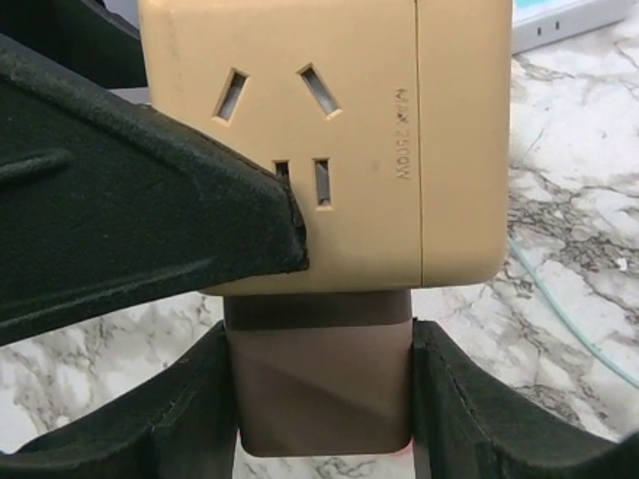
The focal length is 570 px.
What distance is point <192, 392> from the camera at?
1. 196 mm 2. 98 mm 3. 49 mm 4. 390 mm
2.
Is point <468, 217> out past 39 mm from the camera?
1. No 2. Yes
2.
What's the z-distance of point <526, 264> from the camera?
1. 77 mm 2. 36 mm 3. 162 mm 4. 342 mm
4.
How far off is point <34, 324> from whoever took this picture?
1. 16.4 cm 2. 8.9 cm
2.
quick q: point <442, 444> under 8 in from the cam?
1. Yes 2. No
1.
